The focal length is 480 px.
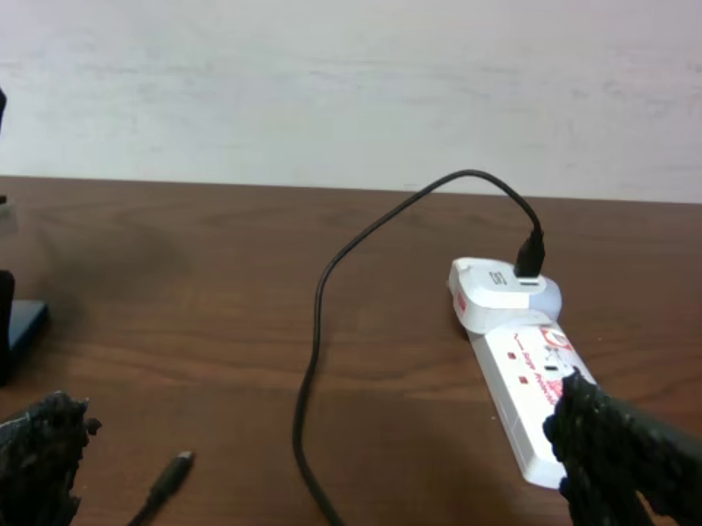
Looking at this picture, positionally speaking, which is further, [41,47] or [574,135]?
[574,135]

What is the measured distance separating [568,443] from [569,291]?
1.249 feet

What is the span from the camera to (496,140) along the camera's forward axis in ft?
1.950

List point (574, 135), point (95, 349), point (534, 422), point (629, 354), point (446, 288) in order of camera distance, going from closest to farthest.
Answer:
point (534, 422) < point (95, 349) < point (629, 354) < point (446, 288) < point (574, 135)

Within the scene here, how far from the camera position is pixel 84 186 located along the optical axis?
0.582m

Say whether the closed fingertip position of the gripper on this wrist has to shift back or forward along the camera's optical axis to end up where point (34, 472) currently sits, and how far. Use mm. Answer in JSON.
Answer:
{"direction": "back", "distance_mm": 22}

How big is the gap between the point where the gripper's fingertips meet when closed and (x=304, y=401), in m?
0.223

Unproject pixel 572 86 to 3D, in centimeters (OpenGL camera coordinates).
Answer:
(25.1, 20.1, -56.4)

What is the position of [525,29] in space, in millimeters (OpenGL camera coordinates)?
(188, 253, -529)

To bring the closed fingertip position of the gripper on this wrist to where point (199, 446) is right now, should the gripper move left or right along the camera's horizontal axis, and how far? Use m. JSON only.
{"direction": "left", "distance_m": 0.081}

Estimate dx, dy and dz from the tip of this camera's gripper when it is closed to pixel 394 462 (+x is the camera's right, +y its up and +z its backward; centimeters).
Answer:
(3.4, -8.0, -18.2)

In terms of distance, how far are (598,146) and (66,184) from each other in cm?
66.9

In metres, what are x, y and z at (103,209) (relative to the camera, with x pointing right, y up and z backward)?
(-0.290, 0.063, -0.528)

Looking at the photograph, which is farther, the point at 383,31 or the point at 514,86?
the point at 514,86

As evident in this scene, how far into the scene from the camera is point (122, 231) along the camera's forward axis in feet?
1.597

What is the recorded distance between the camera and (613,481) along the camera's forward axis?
0.273 ft

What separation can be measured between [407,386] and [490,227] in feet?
0.896

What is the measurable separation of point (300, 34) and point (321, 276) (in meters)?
0.280

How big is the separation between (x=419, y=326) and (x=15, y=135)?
1.800ft

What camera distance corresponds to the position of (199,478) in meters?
0.256

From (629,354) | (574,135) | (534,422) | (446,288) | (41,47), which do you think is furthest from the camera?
(574,135)

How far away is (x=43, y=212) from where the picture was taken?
1.682ft

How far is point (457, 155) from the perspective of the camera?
60.1cm

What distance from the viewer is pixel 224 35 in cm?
51.3

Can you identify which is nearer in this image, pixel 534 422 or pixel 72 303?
pixel 534 422

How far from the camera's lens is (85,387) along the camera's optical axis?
0.303 meters

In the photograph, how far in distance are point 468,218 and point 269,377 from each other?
0.327 m
